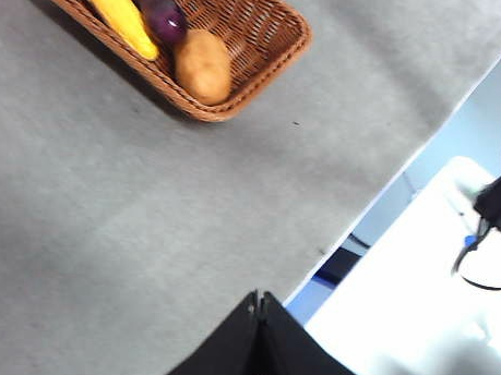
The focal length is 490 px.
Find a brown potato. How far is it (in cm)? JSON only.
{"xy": [203, 67], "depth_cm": 51.3}
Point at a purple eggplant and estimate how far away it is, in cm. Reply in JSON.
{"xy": [160, 8], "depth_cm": 51.7}
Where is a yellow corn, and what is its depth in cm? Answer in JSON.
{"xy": [117, 5], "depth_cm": 52.2}
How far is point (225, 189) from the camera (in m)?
0.523
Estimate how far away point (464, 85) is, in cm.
68.5
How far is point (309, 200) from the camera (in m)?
0.543
